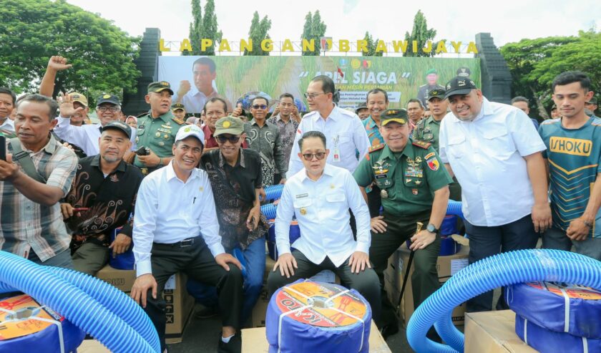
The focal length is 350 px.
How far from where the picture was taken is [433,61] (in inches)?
914

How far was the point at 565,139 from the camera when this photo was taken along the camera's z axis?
9.21 ft

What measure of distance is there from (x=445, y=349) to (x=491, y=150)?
161 centimetres

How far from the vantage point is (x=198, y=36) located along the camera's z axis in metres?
26.6

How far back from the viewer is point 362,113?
7469mm

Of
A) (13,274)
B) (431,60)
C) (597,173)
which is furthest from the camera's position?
(431,60)

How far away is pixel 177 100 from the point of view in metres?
22.0

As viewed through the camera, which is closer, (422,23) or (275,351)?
(275,351)

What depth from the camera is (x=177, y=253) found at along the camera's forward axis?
297 cm

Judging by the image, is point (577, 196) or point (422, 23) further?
point (422, 23)

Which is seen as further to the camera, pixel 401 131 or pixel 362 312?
pixel 401 131

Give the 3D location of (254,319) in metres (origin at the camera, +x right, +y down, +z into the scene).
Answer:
(-0.43, 1.34, 3.27)

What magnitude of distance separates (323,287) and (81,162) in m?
2.50

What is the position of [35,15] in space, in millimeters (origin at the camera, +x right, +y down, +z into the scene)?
(-13850, -8411, 18219)

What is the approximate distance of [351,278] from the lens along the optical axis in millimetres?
2758

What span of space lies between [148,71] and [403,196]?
23700 millimetres

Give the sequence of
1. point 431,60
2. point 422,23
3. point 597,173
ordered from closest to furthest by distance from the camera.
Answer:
point 597,173 < point 431,60 < point 422,23

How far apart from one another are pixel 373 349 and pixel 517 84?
31.3 metres

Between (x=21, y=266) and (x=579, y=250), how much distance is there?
3.74m

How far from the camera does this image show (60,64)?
332cm

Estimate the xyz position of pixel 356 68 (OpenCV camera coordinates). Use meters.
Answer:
(3.71, -7.13, 23.02)

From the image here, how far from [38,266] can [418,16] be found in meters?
32.1

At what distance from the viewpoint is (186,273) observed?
3092mm
